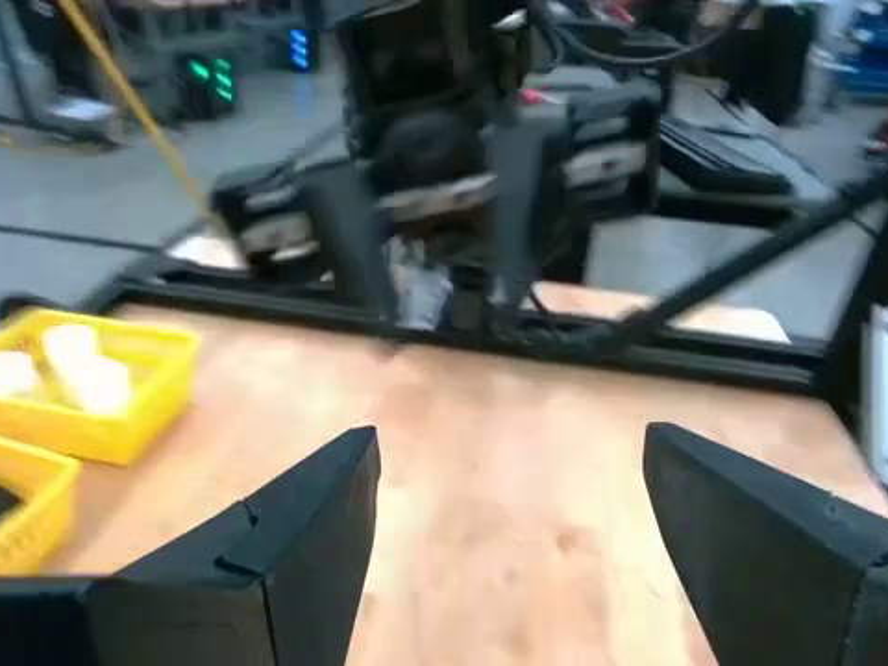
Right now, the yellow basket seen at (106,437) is 41.1 centimetres from the gripper tips.
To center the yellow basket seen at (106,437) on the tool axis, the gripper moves 26.1 centimetres left and 15.5 centimetres down.
